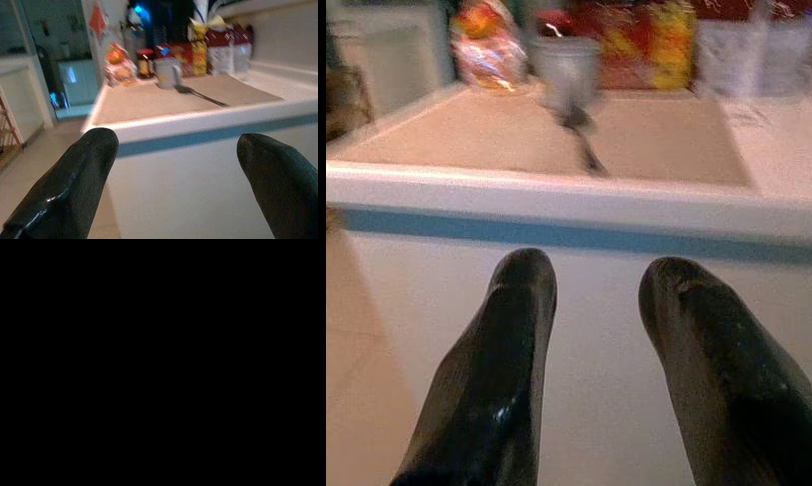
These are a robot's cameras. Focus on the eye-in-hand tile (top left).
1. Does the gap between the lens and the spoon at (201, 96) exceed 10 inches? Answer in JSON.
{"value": true}
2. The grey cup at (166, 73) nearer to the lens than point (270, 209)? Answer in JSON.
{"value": false}
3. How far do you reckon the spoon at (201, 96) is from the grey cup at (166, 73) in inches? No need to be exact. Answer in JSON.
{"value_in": 7}
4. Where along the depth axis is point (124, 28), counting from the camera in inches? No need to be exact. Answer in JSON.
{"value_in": 34}
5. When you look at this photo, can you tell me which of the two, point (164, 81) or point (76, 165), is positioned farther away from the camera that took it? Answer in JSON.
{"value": "point (164, 81)"}
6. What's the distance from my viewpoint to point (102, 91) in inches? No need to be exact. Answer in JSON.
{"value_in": 25}
